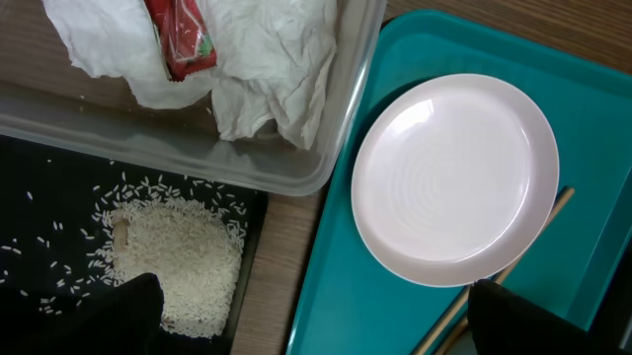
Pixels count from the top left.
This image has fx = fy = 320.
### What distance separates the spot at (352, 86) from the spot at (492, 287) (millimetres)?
124

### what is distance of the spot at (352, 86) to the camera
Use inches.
6.9

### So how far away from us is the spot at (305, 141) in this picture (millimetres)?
224

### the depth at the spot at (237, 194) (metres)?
0.275

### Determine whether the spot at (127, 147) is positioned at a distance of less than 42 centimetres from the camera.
Yes

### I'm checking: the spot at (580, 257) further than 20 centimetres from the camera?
Yes

